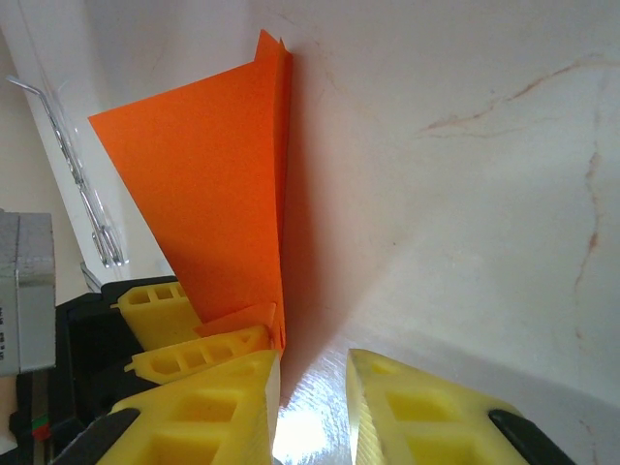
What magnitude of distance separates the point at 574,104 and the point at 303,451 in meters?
0.219

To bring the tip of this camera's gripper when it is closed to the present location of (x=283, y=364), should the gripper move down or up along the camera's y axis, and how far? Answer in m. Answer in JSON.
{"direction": "down", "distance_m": 0.037}

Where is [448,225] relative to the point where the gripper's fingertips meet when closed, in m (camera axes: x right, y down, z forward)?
(0.036, -0.036, 0.009)

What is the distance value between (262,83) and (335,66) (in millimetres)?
28

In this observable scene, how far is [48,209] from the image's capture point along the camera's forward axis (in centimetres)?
60.0

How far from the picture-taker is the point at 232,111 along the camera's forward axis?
135 millimetres

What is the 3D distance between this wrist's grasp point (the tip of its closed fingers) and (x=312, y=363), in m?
0.091

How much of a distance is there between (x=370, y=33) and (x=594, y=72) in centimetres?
5.3

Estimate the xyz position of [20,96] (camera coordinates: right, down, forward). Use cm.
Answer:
(-41.5, -19.7, 54.4)

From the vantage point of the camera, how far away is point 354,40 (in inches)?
4.15

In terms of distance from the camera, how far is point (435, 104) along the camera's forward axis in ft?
0.309

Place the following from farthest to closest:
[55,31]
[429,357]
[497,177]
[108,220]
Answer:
[108,220]
[55,31]
[429,357]
[497,177]

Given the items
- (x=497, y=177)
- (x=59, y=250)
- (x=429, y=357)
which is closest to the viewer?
(x=497, y=177)

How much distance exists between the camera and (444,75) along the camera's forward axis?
9.0cm

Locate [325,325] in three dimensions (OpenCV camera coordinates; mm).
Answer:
(7, 40, 162)

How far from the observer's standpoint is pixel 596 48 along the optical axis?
68 mm

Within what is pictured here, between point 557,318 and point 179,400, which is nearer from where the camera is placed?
point 179,400

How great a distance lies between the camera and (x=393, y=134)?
0.106 meters

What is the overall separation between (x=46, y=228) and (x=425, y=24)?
0.129 meters

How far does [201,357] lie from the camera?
0.525 feet

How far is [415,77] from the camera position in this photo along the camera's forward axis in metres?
0.096

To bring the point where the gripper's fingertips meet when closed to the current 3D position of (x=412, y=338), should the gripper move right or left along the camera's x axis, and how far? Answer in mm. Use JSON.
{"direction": "right", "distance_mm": 33}

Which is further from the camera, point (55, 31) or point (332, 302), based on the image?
point (55, 31)

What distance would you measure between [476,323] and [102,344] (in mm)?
163

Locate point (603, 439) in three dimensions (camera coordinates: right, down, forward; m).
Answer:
(0.070, 0.049, 0.090)

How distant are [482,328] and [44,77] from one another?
1.621 feet

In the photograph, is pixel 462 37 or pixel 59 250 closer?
pixel 462 37
